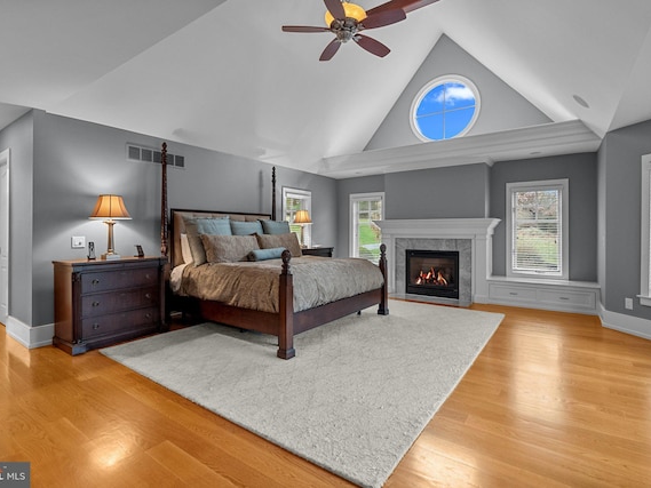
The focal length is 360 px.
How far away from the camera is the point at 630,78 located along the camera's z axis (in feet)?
10.7

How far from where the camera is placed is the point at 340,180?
8284mm

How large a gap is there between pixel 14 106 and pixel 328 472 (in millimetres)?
4459

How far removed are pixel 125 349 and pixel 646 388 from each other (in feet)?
14.7

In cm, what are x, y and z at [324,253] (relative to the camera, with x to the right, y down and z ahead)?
(-3, 17, 678)

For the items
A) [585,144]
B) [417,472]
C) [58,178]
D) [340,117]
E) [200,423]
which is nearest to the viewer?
[417,472]

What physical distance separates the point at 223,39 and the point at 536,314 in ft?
17.8

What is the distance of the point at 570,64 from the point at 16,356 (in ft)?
20.3

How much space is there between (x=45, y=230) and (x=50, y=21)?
7.42 feet

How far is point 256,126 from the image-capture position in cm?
534

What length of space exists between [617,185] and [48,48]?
5.98 m

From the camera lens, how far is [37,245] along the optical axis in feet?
12.1

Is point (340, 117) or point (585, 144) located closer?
point (585, 144)

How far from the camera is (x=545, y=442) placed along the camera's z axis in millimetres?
2043

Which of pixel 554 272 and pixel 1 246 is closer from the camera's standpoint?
pixel 1 246

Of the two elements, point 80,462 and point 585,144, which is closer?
point 80,462

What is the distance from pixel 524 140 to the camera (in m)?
5.48

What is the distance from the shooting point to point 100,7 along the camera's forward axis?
224cm

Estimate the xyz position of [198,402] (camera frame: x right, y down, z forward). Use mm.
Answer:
(-871, 1088, 2440)

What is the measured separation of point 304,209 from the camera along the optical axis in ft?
24.4

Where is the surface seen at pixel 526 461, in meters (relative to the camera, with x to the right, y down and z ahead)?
(1.03, 1.12, 1.88)

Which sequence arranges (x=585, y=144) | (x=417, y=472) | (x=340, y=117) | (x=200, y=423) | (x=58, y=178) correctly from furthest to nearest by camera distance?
(x=340, y=117), (x=585, y=144), (x=58, y=178), (x=200, y=423), (x=417, y=472)

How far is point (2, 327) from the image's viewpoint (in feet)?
14.3
